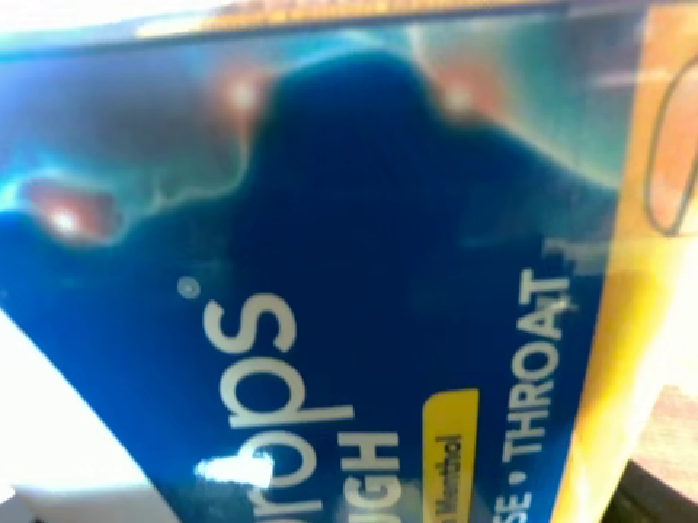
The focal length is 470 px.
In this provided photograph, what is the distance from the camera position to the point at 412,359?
56 millimetres

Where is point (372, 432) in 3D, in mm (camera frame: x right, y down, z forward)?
(3, 21, 58)

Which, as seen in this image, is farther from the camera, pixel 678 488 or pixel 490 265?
pixel 678 488

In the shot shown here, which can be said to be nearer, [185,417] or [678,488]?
[185,417]

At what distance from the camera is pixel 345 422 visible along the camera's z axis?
58mm

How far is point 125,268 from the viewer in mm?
51

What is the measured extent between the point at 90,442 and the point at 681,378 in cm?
28.9

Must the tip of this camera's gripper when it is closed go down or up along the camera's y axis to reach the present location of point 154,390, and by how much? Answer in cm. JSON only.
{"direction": "up", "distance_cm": 1.9}

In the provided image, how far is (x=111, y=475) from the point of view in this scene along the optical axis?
0.193ft

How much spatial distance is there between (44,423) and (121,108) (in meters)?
0.04

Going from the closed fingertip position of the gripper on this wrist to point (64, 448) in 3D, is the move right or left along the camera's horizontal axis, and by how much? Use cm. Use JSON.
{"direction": "left", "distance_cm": 3.5}

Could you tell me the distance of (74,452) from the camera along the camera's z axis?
0.189ft

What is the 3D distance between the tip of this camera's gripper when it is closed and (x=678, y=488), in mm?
275

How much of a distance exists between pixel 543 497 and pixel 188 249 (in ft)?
0.18

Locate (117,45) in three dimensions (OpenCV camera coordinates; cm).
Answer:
(-2.3, -2.2, 4.7)

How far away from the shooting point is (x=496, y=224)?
5.4 cm

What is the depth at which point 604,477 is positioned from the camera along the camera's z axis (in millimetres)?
64

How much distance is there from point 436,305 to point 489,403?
0.049 feet

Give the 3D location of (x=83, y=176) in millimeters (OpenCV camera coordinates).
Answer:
(-28, -9, 49)

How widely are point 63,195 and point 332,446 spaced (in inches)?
1.66

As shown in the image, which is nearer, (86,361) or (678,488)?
(86,361)

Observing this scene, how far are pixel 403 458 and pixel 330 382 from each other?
0.01 m

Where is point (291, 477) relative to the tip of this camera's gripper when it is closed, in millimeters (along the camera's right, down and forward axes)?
(-7, -7, -35)

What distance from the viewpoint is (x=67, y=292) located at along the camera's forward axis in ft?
0.17

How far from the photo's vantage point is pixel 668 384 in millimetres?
253
